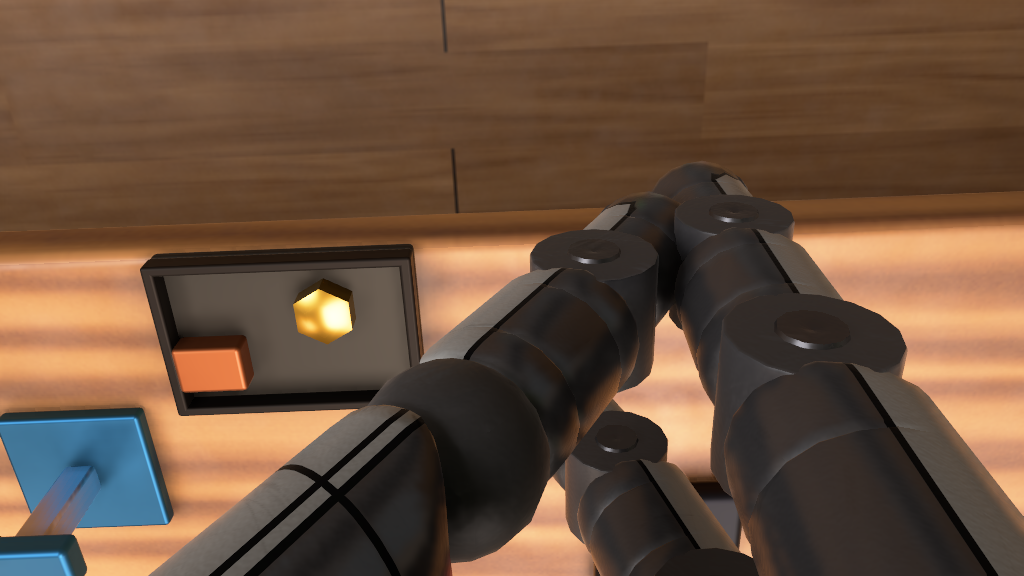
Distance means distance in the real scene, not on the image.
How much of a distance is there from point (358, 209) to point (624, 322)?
118.3 centimetres

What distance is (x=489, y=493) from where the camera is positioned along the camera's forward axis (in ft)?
0.231

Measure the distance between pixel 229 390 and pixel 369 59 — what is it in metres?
0.767

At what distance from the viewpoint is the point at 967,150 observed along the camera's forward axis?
3.997 feet

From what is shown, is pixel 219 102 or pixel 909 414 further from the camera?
pixel 219 102

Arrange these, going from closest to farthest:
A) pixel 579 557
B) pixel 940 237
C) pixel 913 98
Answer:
pixel 940 237, pixel 579 557, pixel 913 98

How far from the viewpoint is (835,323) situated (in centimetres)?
8.1

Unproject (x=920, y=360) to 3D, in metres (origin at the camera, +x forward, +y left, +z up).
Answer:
(0.508, -0.256, -0.045)

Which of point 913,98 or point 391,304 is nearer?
point 391,304

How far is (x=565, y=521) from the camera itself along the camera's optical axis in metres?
0.562

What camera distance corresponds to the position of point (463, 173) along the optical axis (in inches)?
48.04

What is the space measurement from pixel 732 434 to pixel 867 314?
0.068 feet

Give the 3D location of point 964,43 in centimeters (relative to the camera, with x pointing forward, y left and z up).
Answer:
(114.7, -64.1, 34.6)

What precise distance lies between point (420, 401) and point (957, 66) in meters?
1.309

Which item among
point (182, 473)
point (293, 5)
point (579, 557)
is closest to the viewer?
point (182, 473)

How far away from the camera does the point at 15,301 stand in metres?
0.478

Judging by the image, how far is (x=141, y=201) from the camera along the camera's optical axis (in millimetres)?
1231

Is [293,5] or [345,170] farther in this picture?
[345,170]

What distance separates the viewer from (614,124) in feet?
3.906

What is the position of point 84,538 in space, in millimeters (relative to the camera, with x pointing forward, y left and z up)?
(561, 296, -174)

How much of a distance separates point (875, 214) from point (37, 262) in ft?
1.607

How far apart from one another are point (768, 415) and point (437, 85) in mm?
1136

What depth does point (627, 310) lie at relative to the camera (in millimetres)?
95
